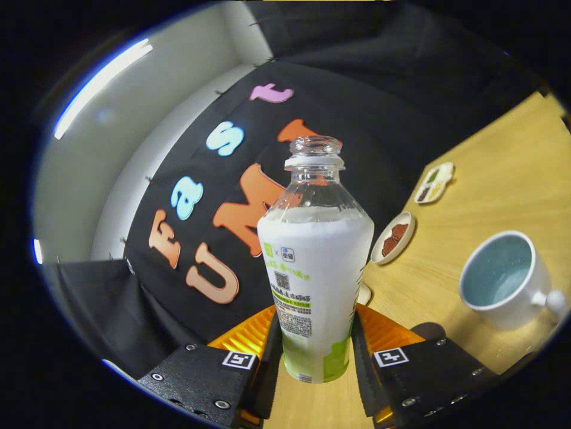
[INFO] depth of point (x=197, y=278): 827 millimeters
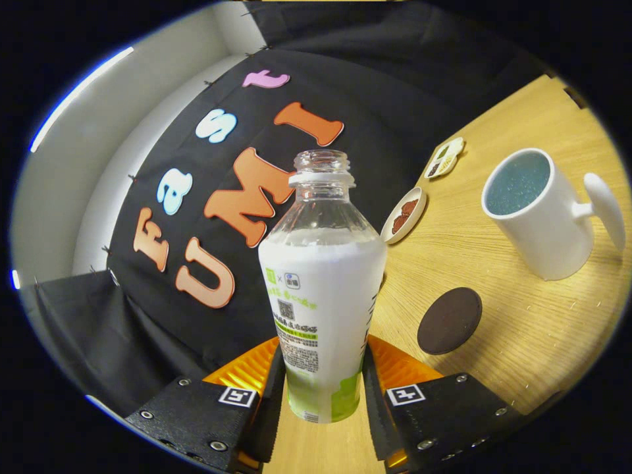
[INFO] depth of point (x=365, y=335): 98 millimeters
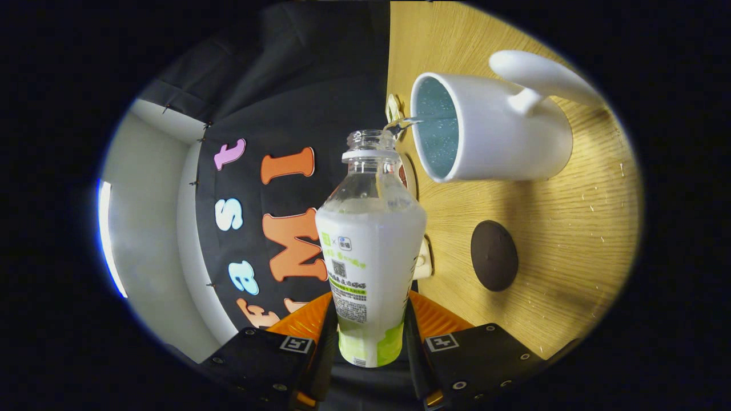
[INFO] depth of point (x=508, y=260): 146 millimeters
